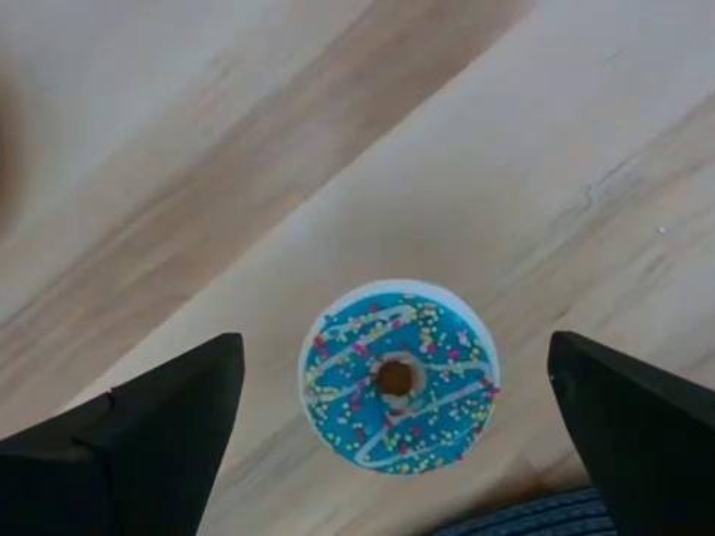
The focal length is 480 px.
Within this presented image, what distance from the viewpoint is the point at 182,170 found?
5.22 inches

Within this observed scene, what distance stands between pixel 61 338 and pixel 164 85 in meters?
0.079

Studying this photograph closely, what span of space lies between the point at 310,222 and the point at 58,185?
2.83 inches

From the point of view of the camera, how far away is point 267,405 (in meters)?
0.140

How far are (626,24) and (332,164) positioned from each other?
8.3 cm

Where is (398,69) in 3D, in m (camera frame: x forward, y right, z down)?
(0.127, 0.011, -0.052)

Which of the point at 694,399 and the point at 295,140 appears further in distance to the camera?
the point at 295,140

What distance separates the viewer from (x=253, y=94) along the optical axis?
12.9 cm

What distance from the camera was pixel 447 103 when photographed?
127mm

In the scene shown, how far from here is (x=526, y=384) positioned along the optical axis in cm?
13.6

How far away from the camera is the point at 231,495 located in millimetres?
145

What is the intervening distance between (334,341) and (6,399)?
0.349 feet

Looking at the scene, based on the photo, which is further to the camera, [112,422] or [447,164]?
[447,164]

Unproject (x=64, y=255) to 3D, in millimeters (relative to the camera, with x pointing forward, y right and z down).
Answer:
(137, -84, -4)

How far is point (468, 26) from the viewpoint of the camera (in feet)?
0.408

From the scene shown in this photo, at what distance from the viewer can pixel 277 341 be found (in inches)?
5.43

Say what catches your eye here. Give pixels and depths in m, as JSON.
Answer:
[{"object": "small blue-iced sprinkled toy donut", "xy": [396, 377], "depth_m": 0.117}]

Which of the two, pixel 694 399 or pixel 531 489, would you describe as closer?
pixel 694 399
